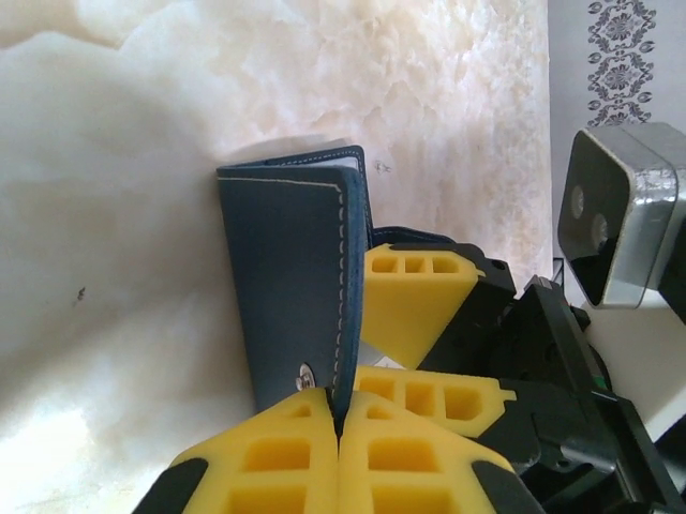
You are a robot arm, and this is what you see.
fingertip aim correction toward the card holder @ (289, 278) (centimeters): 1.2 to the left, 2.2 up
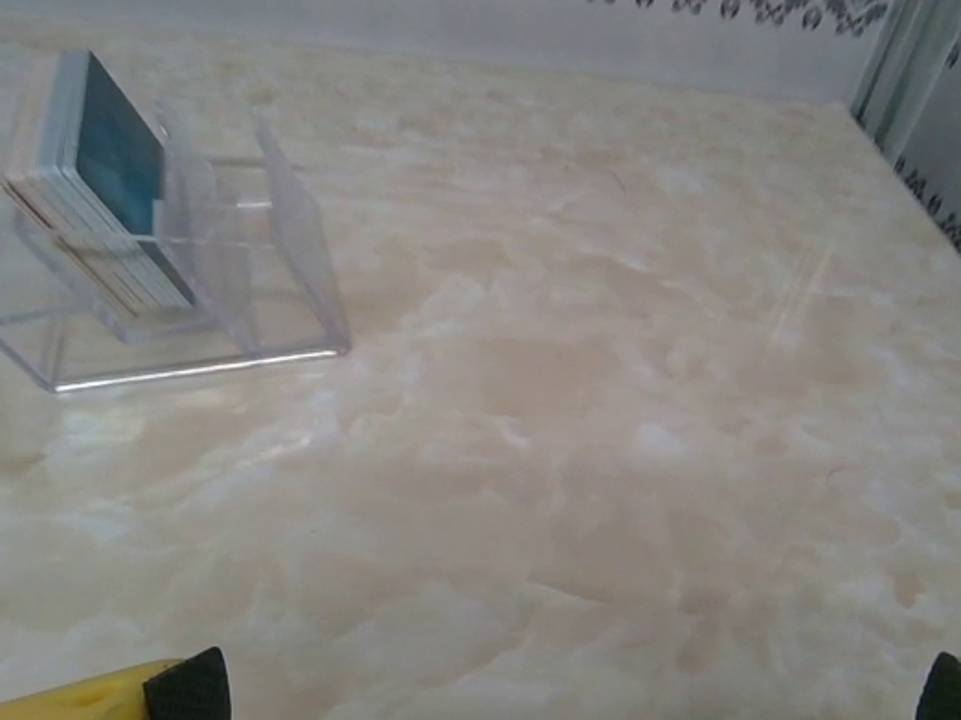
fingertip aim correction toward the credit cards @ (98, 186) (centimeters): 13.6 to the left, 4.4 up
